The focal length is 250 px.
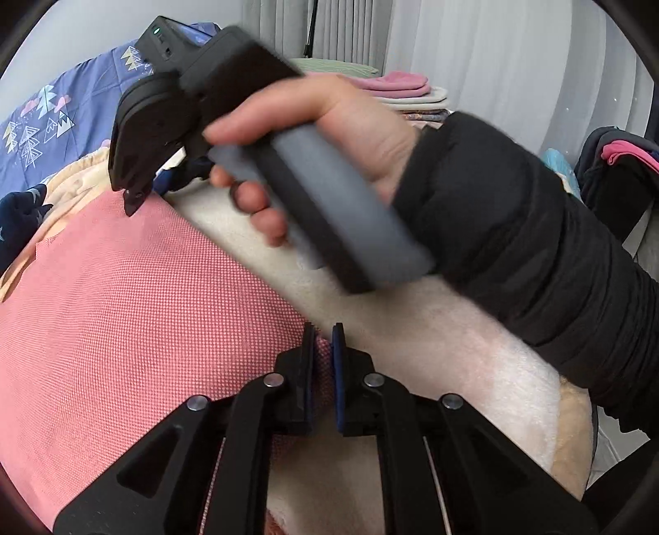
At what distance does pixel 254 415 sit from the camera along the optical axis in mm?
60

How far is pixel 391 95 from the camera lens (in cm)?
23.2

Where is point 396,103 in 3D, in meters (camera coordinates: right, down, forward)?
(0.078, -0.185, 0.234)

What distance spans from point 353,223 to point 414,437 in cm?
7.0

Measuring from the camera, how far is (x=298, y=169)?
0.288 feet

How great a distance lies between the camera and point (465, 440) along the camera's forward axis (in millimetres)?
50

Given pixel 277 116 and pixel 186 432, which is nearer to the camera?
pixel 186 432

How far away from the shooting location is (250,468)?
0.04 m

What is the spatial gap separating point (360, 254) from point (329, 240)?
0.01 m

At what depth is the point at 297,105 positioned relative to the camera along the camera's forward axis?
0.263ft

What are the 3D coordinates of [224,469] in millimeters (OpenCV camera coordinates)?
(-24, 47, 41)

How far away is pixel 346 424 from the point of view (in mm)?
66

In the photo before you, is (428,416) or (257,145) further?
(257,145)

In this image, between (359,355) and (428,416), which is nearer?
(428,416)

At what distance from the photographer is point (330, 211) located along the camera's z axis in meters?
0.09

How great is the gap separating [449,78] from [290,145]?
1.20 m

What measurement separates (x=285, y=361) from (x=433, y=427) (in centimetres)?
5.9

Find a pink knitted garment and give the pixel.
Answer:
[136,312]
